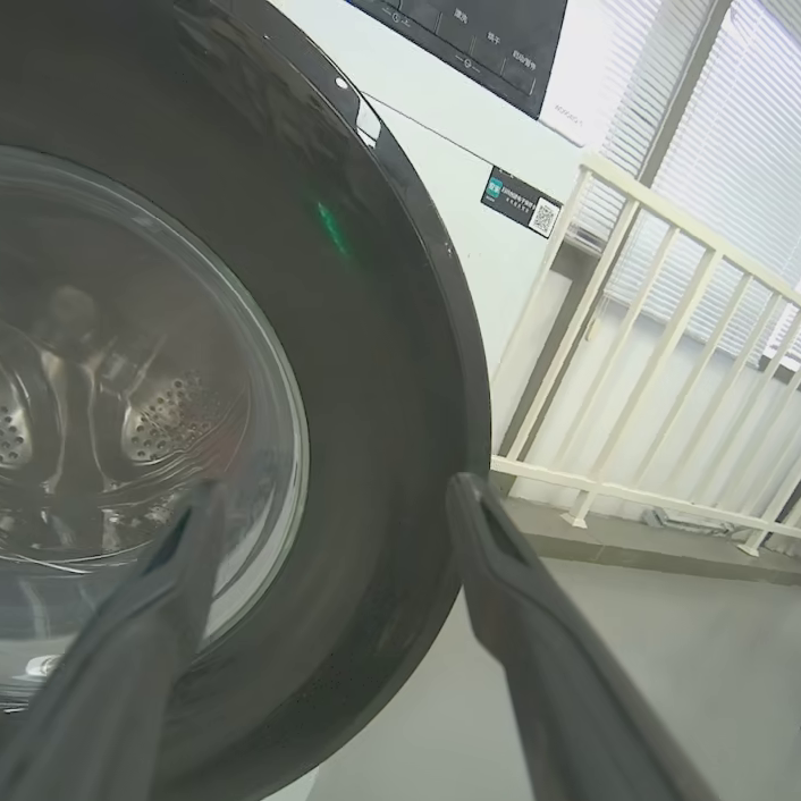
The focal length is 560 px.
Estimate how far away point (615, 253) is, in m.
1.649
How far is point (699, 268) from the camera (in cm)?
174.0
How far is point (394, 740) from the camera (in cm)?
84.0
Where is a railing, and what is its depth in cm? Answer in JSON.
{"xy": [745, 457], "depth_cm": 230.7}
